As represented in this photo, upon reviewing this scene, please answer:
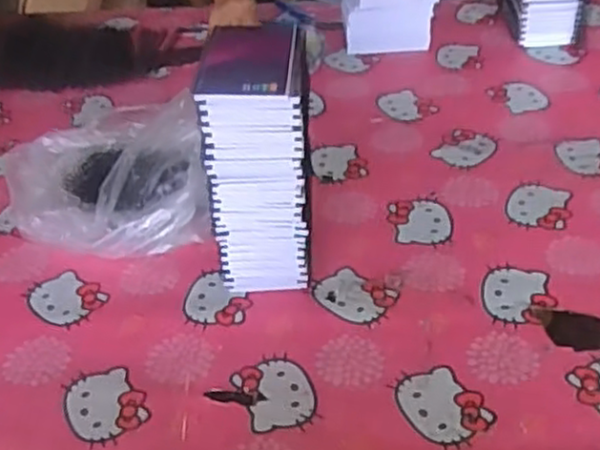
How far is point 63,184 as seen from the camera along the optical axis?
0.93 m

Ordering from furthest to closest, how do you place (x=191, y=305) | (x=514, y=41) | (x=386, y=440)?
(x=514, y=41) → (x=191, y=305) → (x=386, y=440)

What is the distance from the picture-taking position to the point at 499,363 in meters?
0.70

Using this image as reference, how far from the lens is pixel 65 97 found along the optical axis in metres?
1.19

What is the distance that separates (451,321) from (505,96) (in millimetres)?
464

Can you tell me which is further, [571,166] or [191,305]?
[571,166]

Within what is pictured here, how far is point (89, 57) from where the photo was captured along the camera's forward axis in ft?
4.00

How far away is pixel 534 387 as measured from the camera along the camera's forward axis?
68.2cm

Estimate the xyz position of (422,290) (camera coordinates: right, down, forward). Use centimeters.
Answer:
(13.2, 7.1, 78.4)

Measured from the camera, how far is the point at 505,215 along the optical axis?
86.9cm

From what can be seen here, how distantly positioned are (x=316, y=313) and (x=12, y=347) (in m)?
0.32

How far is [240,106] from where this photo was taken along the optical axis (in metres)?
0.63

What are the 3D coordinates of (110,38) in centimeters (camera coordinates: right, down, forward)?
(-34.2, -33.6, 129.8)

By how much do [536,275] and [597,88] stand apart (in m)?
0.43

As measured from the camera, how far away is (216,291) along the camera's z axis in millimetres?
803

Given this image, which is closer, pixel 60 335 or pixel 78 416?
pixel 78 416

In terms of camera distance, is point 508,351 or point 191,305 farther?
point 191,305

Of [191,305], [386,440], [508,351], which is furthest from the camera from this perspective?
[191,305]

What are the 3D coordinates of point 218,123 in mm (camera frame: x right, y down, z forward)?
(-72, -91, 644)

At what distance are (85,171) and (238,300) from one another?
31.3 centimetres

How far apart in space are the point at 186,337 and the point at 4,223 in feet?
1.07

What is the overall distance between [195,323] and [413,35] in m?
0.65

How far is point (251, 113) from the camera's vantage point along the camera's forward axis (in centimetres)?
63.8
